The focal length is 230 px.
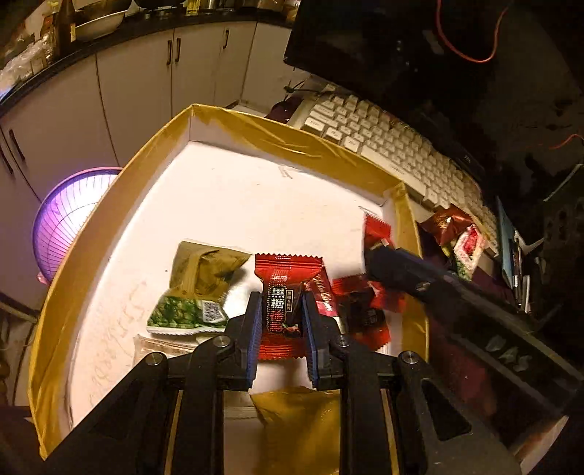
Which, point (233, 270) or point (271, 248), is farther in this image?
point (271, 248)

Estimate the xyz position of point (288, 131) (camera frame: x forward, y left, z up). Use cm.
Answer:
(19.2, -0.6, 10.1)

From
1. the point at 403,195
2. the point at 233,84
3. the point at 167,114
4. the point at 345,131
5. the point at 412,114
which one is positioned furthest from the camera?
the point at 233,84

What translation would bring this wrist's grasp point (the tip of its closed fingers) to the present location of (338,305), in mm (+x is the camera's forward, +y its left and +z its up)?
(19, -40, -11)

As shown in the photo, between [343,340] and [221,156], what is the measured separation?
0.604 ft

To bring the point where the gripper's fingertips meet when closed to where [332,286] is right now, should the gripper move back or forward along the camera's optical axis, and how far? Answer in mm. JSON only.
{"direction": "forward", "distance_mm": 24}

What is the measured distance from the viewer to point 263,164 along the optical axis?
205 mm

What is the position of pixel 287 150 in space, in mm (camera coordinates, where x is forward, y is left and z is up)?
(205, -5, 86)

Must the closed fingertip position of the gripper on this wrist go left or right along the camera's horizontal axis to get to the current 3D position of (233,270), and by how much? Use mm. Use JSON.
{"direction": "left", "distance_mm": 28}

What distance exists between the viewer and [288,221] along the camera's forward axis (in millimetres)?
179

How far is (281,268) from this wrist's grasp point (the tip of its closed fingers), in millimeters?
20

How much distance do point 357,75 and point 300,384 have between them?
0.387 m

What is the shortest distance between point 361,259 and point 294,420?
0.136 meters

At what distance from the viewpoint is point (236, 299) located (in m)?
0.135

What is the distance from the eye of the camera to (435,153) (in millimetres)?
290

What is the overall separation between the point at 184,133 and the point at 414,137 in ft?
1.074

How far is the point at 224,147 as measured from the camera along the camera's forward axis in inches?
7.88

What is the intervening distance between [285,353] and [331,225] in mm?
114

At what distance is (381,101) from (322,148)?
0.657 ft

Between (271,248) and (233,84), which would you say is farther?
(233,84)

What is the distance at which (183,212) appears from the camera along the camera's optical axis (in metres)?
0.154

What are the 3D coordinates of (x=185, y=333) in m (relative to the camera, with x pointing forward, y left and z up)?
(0.098, 0.048, -0.047)

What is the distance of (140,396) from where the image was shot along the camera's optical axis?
0.044 m

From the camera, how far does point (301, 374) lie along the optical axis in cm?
12.2

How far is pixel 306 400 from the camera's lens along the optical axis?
104mm

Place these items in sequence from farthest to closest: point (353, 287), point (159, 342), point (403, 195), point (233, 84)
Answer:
point (233, 84)
point (403, 195)
point (353, 287)
point (159, 342)
